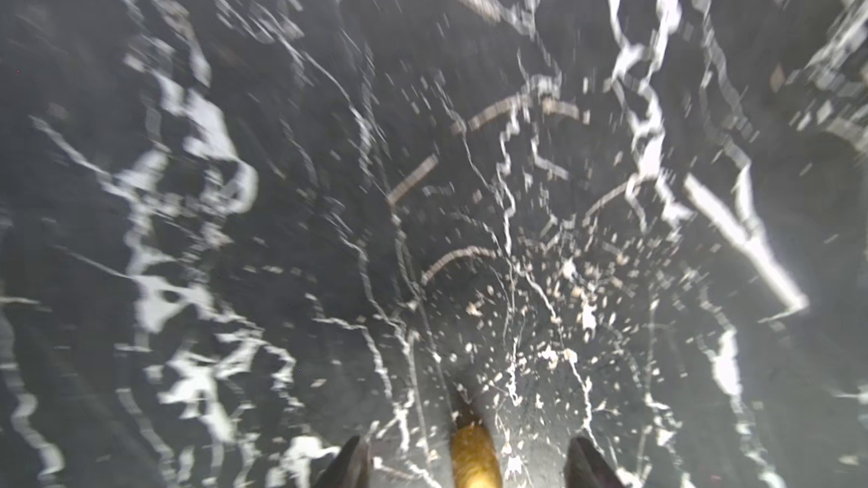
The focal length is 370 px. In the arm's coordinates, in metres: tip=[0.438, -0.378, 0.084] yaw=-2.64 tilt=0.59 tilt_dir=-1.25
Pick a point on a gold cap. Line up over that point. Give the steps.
Gold cap: at (475, 479)
Spot straight below the gripper: (455, 392)
Gap right in the picture ≈ 0.004 m
Gap up in the picture ≈ -0.019 m
Picture right, in the arm's axes = (cos(yaw), sin(yaw)) = (cos(-2.64), sin(-2.64)) = (-0.877, -0.481)
Picture up, in the arm's axes = (-sin(yaw), cos(yaw)) = (0.481, -0.877)
Move = gap right × picture right + gap up × picture up = 0.004 × (-0.877, -0.481) + (-0.019) × (0.481, -0.877) = (-0.013, 0.015) m
Target = tip + move = (0.438, -0.378) + (-0.013, 0.015) = (0.425, -0.363) m
Distance to move = √((-0.013)² + 0.015²) = 0.01985 m
Lined up already (within 0.02 m)? 0.01985 < 0.02, so yes
